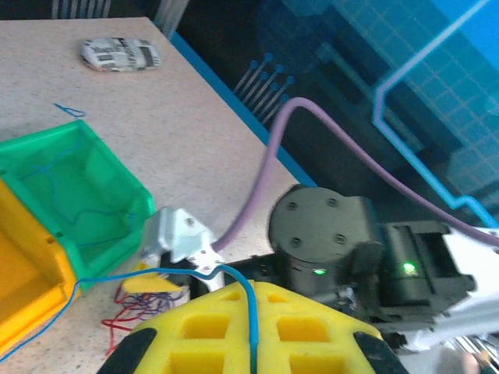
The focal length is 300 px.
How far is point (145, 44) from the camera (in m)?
0.618
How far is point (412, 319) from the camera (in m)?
0.228
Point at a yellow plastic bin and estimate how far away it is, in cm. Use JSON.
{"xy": [37, 276], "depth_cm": 34.3}
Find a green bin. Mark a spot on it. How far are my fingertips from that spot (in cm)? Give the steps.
Where the fingertips would meet: pixel (253, 298), depth: about 9.3 cm
Green bin: pixel (61, 171), depth: about 42.0 cm
Ahead = object depth - fingertip depth = 42.0 - 9.3 = 32.7 cm
Right of the fingertips: about -26.4 cm
Down from the fingertips: about -5.6 cm
Total distance = sqrt(ahead^2 + right^2 + down^2) = sqrt(32.7^2 + (-26.4)^2 + (-5.6)^2) = 42.4 cm
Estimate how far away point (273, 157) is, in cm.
19.3
